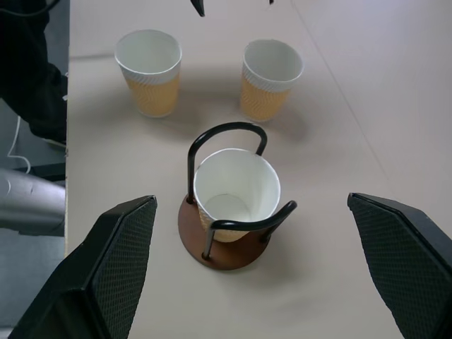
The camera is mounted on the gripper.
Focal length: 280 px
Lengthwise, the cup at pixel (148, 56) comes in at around 0.102 m.
